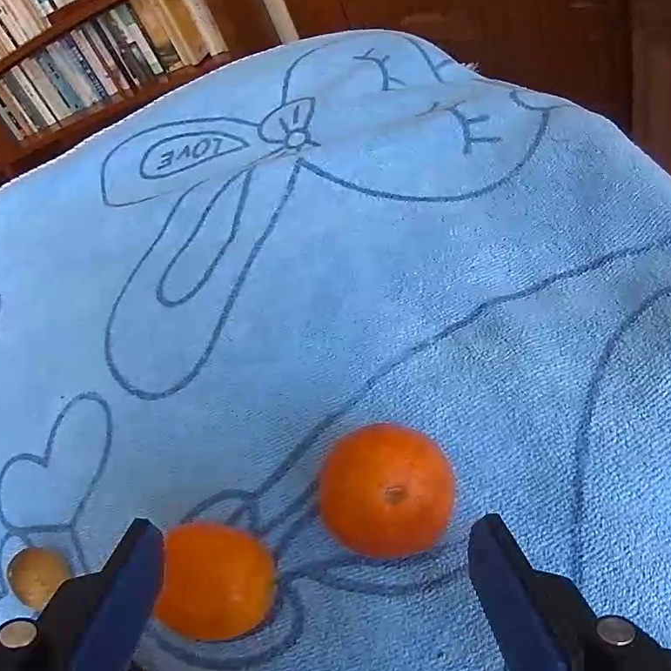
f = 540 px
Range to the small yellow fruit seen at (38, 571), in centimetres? 17.4 centimetres.
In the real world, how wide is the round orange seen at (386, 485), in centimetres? 3.8 centimetres.
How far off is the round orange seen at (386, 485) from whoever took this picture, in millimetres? 139 millimetres.
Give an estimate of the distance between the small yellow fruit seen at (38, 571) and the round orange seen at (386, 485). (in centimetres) 13.5 centimetres.
